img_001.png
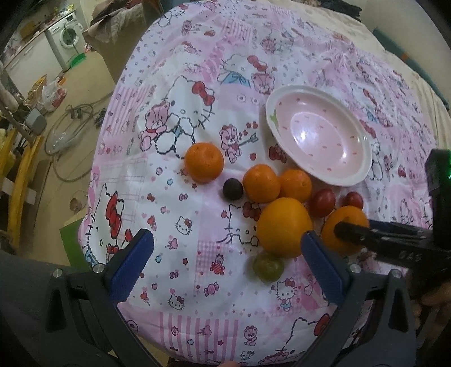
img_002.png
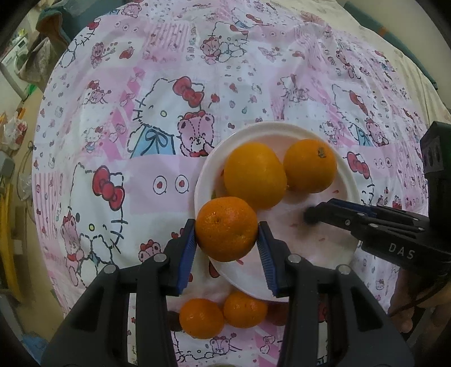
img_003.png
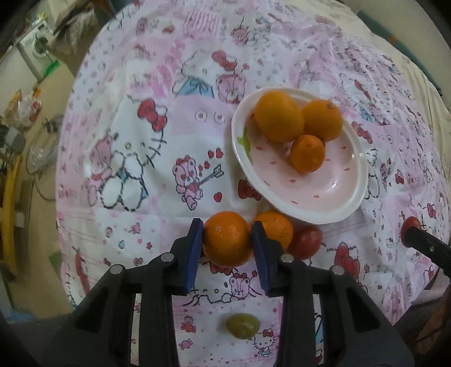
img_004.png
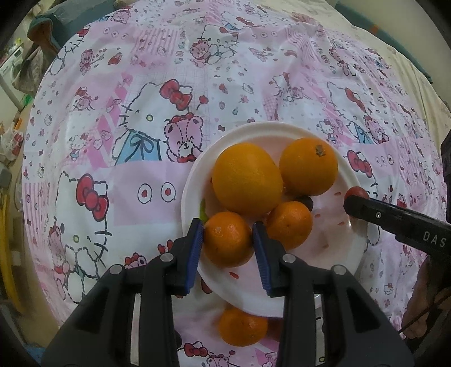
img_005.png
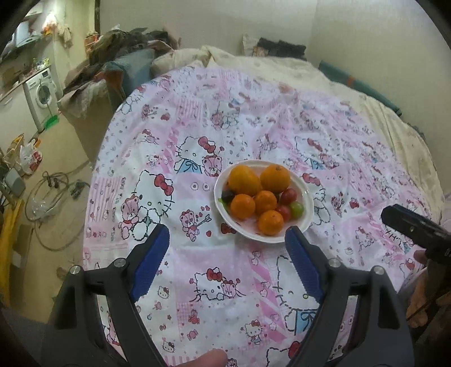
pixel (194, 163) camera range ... 36.3 cm
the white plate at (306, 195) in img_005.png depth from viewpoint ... 33.5 cm
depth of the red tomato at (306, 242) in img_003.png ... 15.4 cm
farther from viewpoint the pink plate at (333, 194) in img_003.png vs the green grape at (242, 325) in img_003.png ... the pink plate
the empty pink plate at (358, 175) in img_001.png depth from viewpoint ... 20.2 cm
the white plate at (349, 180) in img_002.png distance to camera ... 18.4 cm
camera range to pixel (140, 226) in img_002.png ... 14.9 cm
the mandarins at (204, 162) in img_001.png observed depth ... 18.0 cm
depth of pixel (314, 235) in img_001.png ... 9.3 cm
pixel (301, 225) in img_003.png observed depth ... 16.4 cm
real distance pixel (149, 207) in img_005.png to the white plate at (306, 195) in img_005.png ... 30.4 cm
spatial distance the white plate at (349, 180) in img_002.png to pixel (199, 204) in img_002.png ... 18.6 cm
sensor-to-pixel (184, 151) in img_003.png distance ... 17.7 cm
